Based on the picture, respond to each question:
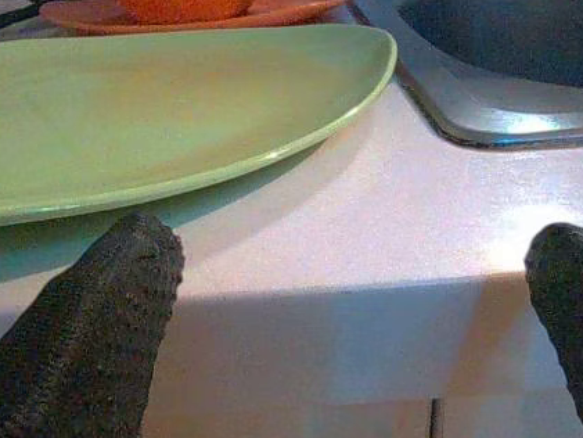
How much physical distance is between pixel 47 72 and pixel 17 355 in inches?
10.30

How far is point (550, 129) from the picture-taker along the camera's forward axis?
0.180m

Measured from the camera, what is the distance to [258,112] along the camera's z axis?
0.219 m

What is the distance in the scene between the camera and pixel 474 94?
0.765ft

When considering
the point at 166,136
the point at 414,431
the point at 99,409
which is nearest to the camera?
the point at 99,409

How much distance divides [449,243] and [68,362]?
3.83 inches

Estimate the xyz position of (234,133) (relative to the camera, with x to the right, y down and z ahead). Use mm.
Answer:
(-20, -31, 201)

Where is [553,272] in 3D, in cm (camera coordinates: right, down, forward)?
(4.4, 0.9, 9.2)

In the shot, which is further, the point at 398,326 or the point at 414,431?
the point at 414,431

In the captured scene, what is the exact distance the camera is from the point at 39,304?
0.072 meters

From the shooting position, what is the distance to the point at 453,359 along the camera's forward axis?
137mm

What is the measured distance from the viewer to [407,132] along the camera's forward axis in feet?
0.657

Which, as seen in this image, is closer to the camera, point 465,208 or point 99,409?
point 99,409

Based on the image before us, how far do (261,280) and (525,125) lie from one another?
11.1cm

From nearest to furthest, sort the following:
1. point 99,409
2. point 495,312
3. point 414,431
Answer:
point 99,409, point 495,312, point 414,431

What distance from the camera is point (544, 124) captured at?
0.606 ft

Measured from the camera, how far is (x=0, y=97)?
0.852 feet

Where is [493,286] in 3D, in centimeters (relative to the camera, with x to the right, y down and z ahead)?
(4.5, 1.5, 12.4)

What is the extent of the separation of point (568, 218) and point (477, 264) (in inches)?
1.34

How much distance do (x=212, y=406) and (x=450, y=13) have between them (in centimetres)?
45.7

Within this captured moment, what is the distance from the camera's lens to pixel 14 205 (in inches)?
4.69

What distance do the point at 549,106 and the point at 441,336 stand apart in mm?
127

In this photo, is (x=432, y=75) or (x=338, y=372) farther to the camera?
(x=432, y=75)
